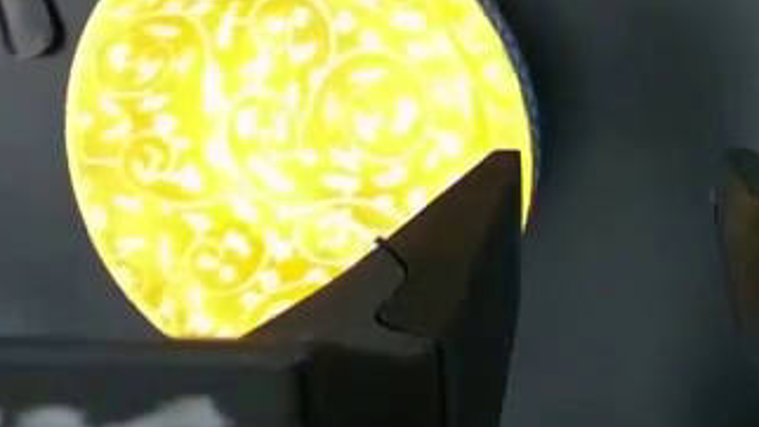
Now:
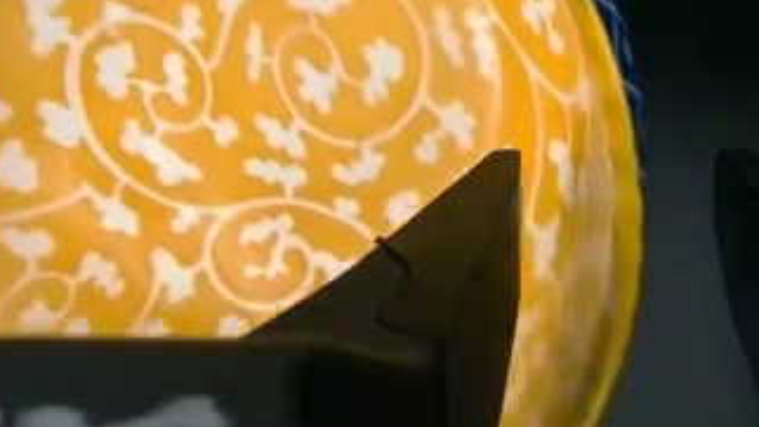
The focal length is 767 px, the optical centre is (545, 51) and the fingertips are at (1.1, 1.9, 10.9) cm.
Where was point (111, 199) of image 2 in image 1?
[242, 199]
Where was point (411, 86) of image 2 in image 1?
[421, 122]
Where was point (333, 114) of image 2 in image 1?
[375, 143]
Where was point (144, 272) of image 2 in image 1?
[261, 244]
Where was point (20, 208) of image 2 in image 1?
[193, 201]
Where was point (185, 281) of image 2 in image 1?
[285, 250]
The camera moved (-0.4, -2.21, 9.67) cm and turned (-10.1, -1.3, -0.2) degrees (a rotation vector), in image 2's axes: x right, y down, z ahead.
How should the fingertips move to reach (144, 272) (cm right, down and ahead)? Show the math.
Same point in image 1: (261, 244)
Lens distortion: small
Without the rotation = (261, 244) rotated by (10.1, 1.3, 0.2) degrees = (288, 103)
Parallax in y = 103 - 272 = -169 px
Pixels from centre = 103 - 51 = 52 px
Depth = (focal length * move down - pixels from centre * move ahead) / parallax = (767 * (-2.21) - 52 * 9.67) / (-169) = (-1695.07 - 502.84) / (-169) = -2197.91 / (-169) = 13.0 cm
Right of the camera = (x - centre x) * depth / focal length = (144 - 545) * 13.0 / 767 = -6.8 cm
Down from the camera = (y - centre y) * depth / focal length = (272 - 51) * 13.0 / 767 = 3.7 cm
From the fingertips = (right, down, depth) - fingertips = (-6.8, 3.7, 13.0) - (1.1, 1.9, 10.9) = (-7.9, 1.8, 2.1) cm
Between the fingers? no
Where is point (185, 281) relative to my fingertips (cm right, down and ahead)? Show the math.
Same point in image 1: (285, 250)
Lens distortion: small
Without the rotation = (285, 250) rotated by (10.1, 1.3, 0.2) degrees = (311, 109)
Parallax in y = 109 - 281 = -172 px
Pixels from centre = 109 - 51 = 58 px
Depth = (focal length * move down - pixels from centre * move ahead) / parallax = (767 * (-2.21) - 58 * 9.67) / (-172) = (-1695.07 - 560.86) / (-172) = -2255.93 / (-172) = 13.1 cm
Right of the camera = (x - centre x) * depth / focal length = (185 - 545) * 13.1 / 767 = -6.1 cm
Down from the camera = (y - centre y) * depth / focal length = (281 - 51) * 13.1 / 767 = 3.9 cm
From the fingertips = (right, down, depth) - fingertips = (-6.1, 3.9, 13.1) - (1.1, 1.9, 10.9) = (-7.2, 2.0, 2.2) cm
Between the fingers? no
